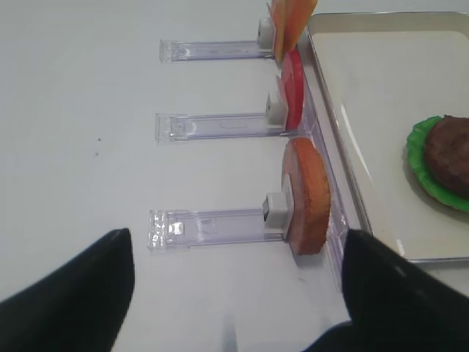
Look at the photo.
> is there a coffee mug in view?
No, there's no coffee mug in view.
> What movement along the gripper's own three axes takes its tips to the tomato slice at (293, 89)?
The tomato slice at (293, 89) is 0.060 m right, 0.005 m up and 0.259 m forward.
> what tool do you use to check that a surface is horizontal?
A spirit level
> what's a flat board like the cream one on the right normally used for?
A board like that is normally used for cutting or serving food.
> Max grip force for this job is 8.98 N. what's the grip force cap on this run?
8.98 N
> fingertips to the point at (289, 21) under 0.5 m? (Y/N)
Y
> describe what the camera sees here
A white table with clear strips and white blocks beside colored food-like pieces, plus a cream board holding a round brown piece on a green one, with dark gripper fingers at the bottom.
